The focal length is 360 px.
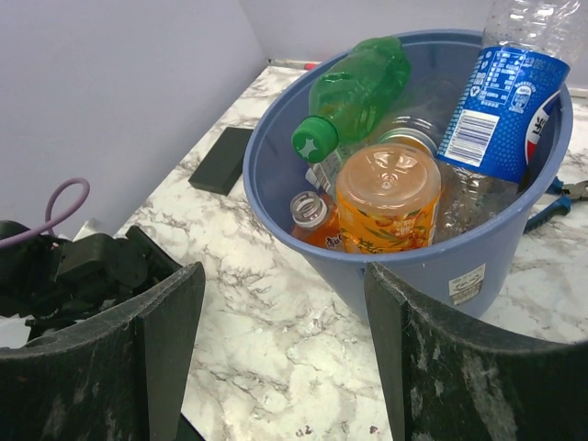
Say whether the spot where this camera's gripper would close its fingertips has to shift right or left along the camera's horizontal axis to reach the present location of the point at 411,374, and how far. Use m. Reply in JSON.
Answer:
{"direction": "right", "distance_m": 0.034}

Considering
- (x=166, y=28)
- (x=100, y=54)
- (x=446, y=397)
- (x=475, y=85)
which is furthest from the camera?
(x=166, y=28)

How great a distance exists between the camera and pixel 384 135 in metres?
0.284

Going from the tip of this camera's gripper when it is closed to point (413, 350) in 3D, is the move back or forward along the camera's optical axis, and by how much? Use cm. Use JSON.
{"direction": "back", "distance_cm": 6.3}

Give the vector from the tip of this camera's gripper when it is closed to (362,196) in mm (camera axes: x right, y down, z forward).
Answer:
(44, -35, 60)

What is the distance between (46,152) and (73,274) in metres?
0.437

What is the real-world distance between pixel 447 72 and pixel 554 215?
0.870ft

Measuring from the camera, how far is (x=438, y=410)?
7.2 cm

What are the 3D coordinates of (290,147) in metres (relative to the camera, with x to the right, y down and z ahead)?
(-0.006, -0.078, 0.372)

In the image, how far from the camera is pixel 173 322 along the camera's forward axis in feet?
0.367

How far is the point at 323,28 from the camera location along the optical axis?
79.4 cm

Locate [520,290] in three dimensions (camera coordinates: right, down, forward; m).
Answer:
(0.273, 0.082, 0.435)

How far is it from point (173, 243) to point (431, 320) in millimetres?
676

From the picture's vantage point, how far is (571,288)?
0.417m

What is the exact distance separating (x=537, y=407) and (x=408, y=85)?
0.332 m

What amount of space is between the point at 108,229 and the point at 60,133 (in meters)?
0.230

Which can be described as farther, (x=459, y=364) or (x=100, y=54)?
(x=100, y=54)

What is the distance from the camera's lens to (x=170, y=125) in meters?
0.847

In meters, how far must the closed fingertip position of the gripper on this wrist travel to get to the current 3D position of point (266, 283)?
0.433

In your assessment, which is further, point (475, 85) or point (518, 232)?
point (518, 232)

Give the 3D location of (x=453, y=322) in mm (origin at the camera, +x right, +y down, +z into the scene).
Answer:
(36, 23, 82)

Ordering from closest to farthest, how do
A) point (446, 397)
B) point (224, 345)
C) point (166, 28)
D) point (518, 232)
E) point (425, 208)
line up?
point (446, 397) → point (425, 208) → point (518, 232) → point (224, 345) → point (166, 28)

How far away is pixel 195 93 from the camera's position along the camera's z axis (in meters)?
0.867

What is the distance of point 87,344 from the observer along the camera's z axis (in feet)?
0.232

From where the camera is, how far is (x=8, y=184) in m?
0.649

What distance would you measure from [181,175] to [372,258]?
679 mm

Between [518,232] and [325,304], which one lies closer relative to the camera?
[518,232]
